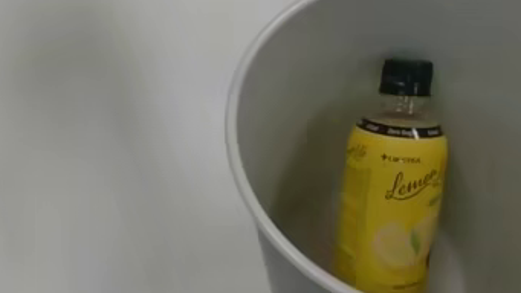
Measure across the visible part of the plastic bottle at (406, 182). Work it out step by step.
Actual size ≈ 6.3 cm
Edges: (344, 173), (444, 188)
Apparent size = √((444 − 344)² + (188 − 173)²) = 101 px
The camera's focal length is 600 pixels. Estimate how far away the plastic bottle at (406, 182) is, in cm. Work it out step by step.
Distance = focal length × actual size / apparent size = 600 × 6.3 / 101 = 37.4 cm
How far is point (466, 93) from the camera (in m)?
0.393
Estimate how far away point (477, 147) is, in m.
0.418
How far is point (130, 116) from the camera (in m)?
0.601
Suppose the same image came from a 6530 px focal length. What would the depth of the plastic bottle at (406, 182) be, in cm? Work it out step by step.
Distance = focal length × actual size / apparent size = 6530 × 6.3 / 101 = 407.3 cm
